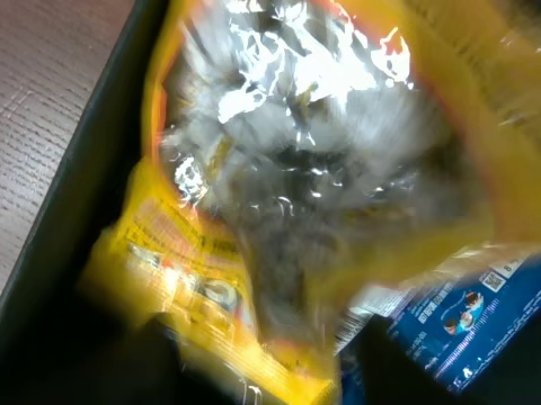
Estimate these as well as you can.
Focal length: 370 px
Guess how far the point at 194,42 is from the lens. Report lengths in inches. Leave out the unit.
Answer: 3.5
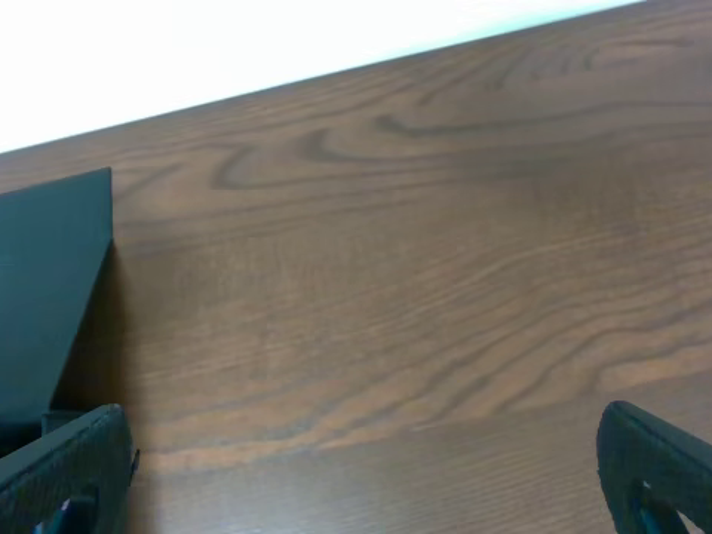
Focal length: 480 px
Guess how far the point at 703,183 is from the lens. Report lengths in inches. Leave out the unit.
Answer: 15.9
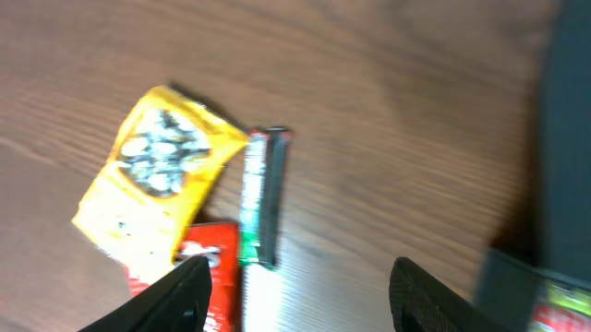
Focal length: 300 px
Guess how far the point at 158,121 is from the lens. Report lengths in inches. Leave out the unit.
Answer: 11.1
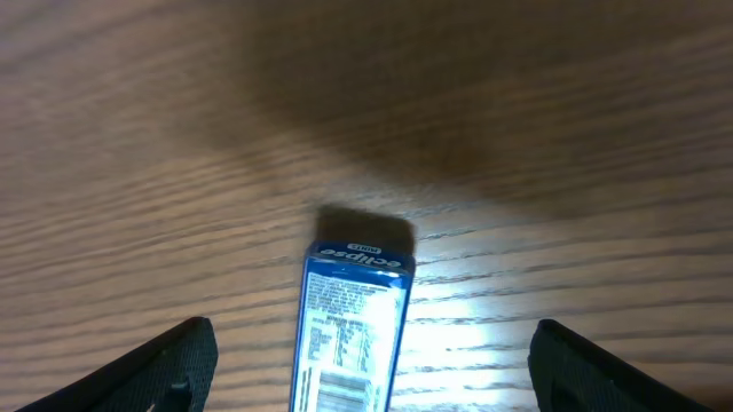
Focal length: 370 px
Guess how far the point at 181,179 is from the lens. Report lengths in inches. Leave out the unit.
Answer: 6.2
